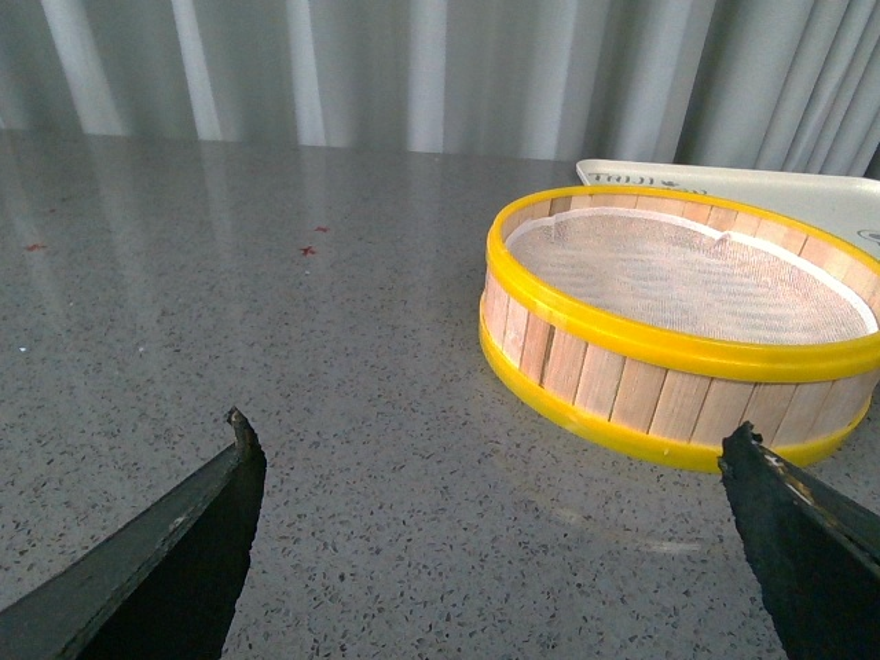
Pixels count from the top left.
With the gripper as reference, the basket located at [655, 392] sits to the right.
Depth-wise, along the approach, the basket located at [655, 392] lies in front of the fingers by 5 in.
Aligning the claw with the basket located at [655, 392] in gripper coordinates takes 3 in right and 3 in down.
